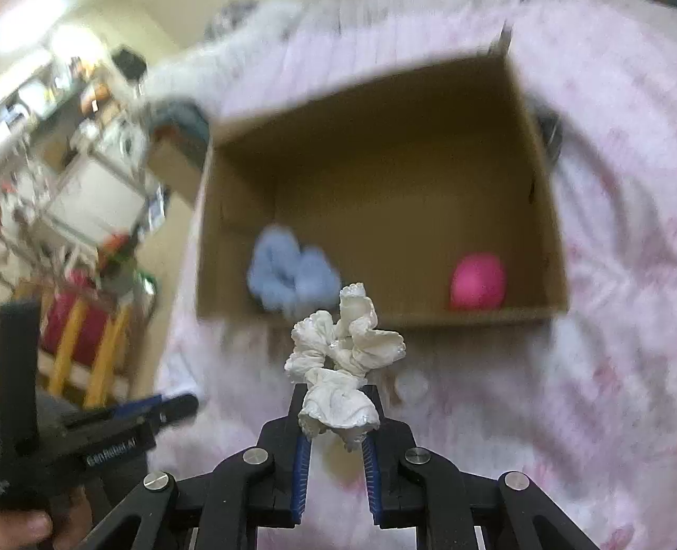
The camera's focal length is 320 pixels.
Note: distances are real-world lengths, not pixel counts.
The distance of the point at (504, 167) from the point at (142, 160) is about 991 mm.
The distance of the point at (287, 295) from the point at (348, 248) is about 74 mm.
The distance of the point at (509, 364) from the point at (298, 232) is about 248 mm.
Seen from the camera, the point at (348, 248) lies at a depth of 313 mm.
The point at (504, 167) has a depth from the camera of 250 mm.
